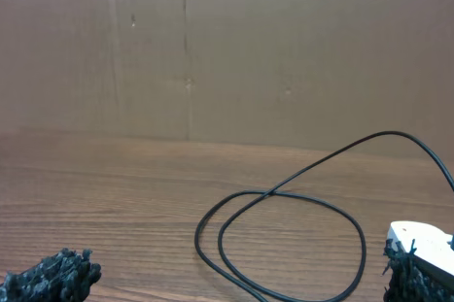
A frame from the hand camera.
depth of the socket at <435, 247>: 293 millimetres
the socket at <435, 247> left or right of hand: right
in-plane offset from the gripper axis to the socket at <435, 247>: right: 179 millimetres, down: 131 millimetres
